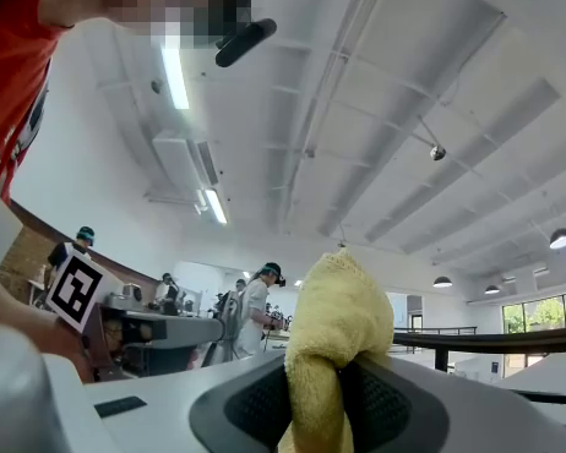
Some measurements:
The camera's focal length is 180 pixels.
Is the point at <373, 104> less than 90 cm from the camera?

nope

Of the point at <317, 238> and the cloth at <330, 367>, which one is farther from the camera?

The point at <317, 238> lies farther out.

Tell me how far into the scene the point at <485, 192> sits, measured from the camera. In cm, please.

That's 230.8 cm.

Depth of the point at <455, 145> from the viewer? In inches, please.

Its depth is about 79.8 in.

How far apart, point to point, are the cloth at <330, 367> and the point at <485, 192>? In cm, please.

approx 457.5 cm

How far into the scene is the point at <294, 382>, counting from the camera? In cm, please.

The depth is 6.7 cm.

